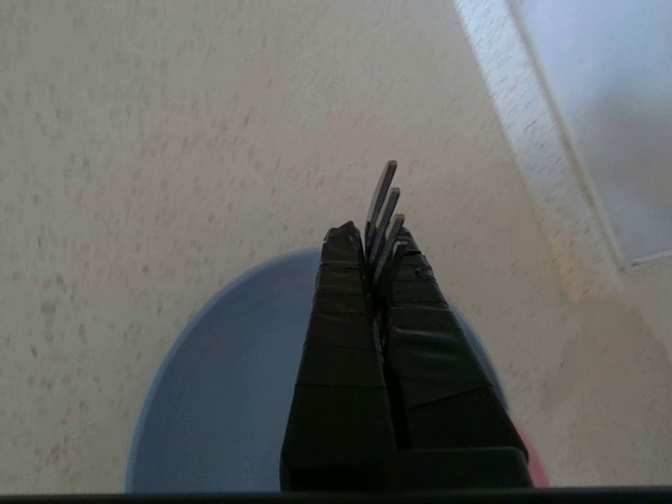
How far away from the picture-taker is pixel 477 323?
0.312 meters

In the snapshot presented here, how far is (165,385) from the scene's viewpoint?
0.179m

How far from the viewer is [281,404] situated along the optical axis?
0.210 m

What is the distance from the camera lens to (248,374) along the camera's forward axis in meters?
0.204

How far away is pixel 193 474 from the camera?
0.176 m

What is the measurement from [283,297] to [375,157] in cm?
12.3

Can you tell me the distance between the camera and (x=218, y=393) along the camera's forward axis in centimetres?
19.3

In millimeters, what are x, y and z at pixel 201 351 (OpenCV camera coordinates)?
(-58, 43, 193)

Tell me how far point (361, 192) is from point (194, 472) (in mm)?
177

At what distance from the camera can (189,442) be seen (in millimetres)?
179

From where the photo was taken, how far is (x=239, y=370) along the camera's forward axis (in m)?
0.202

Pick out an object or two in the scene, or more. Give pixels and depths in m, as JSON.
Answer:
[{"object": "plate", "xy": [212, 392], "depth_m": 0.191}]

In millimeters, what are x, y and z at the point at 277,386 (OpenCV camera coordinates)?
(-28, 63, 211)
